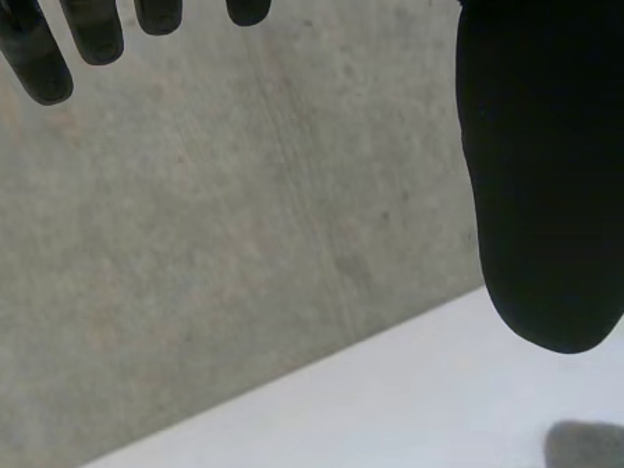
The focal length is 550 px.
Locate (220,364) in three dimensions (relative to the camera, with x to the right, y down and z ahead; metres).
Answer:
(-0.121, 0.172, 0.713)

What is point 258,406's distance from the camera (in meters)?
0.691

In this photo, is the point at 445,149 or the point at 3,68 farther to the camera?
the point at 445,149

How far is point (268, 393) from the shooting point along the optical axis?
71.2cm

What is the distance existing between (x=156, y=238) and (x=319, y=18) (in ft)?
1.142

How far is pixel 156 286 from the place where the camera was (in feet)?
2.217

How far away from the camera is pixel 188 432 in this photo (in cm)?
67.7

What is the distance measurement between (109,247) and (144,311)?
92 mm

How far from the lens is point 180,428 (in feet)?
2.270

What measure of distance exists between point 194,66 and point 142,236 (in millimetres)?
218

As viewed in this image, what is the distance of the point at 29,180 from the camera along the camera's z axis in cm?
61.4

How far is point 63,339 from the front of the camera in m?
0.648

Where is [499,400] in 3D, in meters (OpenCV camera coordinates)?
(0.190, 0.170, 0.573)

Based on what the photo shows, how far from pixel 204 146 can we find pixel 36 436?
16.39 inches

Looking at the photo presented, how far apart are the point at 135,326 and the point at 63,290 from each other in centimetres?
9.9

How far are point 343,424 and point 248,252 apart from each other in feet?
0.790

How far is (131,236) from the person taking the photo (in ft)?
2.161

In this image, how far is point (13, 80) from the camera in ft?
1.953

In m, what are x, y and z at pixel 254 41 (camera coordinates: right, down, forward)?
(-0.072, -0.241, 0.677)

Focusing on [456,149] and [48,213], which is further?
[456,149]
